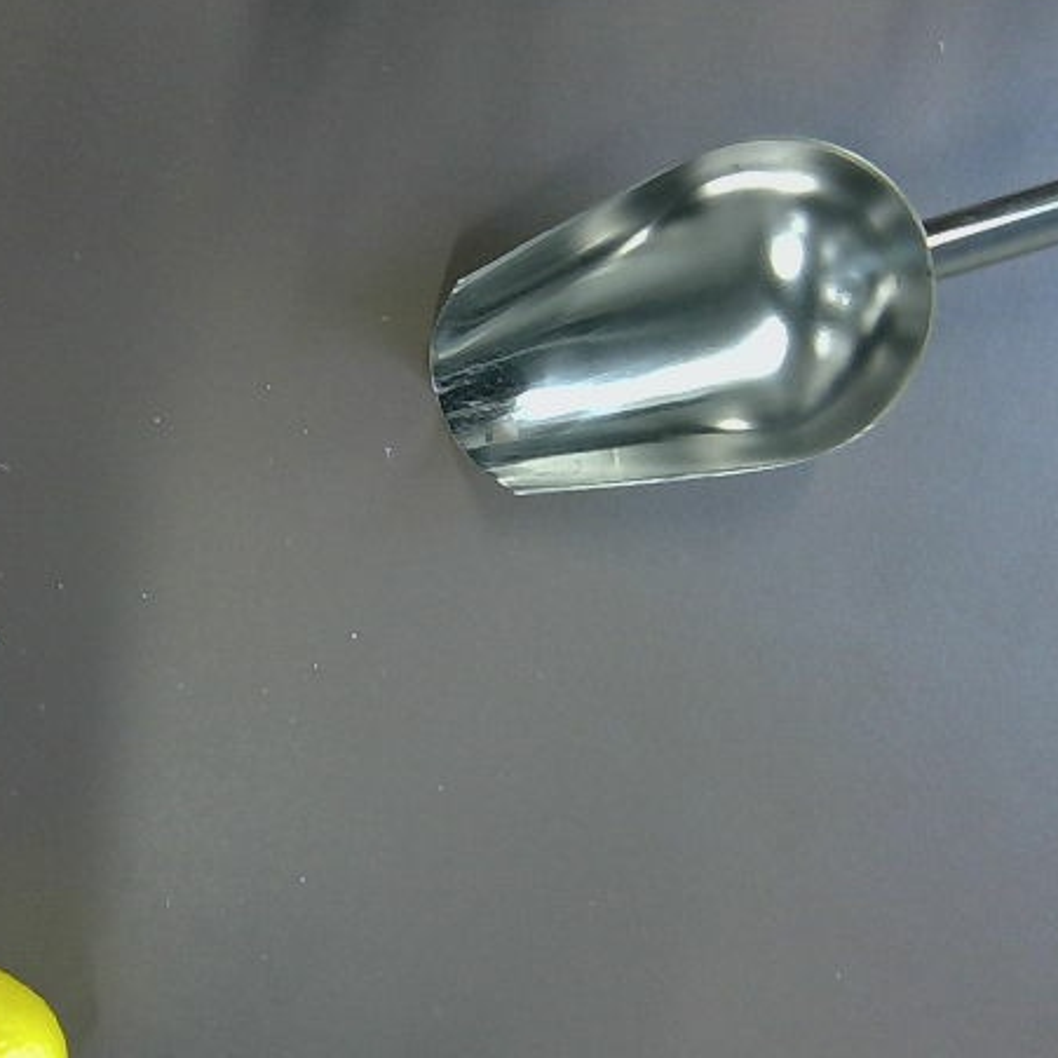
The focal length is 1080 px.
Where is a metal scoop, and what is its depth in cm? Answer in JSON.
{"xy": [723, 320], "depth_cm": 33.2}
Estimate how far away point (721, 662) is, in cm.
37.4
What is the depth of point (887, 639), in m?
0.378
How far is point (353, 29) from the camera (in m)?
0.340
